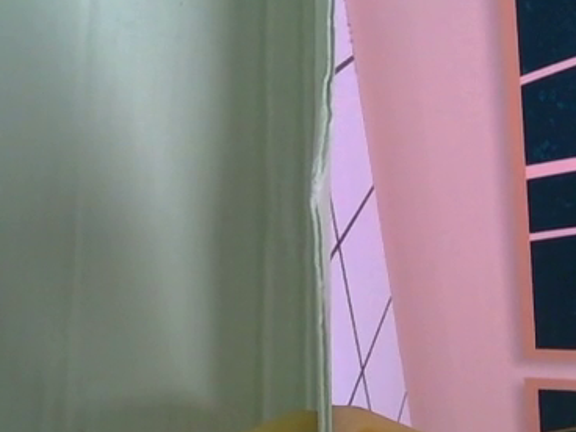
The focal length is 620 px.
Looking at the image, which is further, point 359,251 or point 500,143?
point 500,143

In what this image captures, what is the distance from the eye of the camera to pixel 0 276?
10.0 centimetres

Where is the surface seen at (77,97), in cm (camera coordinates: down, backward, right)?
(-2.0, -10.8, -3.6)

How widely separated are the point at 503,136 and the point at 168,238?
0.403 m

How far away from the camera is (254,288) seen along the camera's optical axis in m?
0.112

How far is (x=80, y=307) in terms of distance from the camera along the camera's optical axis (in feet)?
0.342

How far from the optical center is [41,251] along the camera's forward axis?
10.3 cm

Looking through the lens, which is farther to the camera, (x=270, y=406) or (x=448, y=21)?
(x=448, y=21)

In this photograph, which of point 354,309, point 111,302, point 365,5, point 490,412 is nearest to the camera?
point 111,302

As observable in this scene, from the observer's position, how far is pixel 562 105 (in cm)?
44.0

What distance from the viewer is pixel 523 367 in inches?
21.20

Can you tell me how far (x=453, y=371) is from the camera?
22.15 inches

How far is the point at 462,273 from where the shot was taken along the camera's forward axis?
0.520m

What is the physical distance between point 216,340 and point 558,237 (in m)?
0.434

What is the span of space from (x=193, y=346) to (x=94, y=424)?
0.020 meters

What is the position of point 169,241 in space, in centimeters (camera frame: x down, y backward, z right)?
(0.5, -11.0, -2.1)

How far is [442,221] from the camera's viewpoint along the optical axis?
1.660ft

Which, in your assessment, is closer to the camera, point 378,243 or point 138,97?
point 138,97

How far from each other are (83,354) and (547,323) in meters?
0.487

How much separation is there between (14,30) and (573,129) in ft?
1.396

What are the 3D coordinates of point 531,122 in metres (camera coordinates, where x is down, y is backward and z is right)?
(-0.069, -0.452, 0.181)

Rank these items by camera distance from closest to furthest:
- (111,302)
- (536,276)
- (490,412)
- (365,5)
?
(111,302) < (365,5) < (536,276) < (490,412)

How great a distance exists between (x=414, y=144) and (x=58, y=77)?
0.406m
